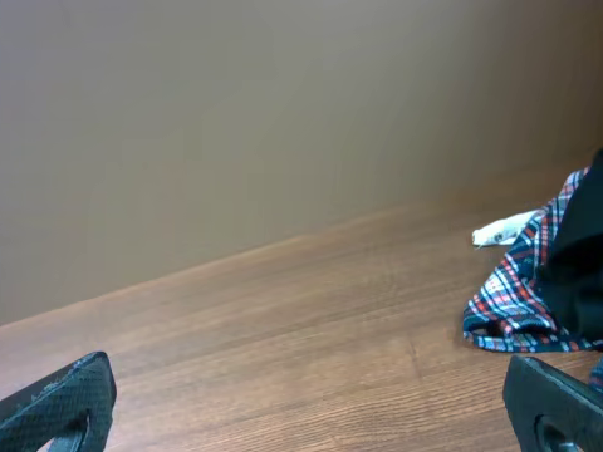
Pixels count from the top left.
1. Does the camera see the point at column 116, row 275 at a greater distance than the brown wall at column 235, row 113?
yes
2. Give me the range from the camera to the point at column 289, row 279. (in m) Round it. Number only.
0.52
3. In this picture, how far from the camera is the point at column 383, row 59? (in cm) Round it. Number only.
53
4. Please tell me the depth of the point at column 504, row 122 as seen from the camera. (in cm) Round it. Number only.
58
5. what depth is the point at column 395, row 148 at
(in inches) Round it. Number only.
23
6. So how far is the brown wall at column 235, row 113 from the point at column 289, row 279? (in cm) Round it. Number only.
23
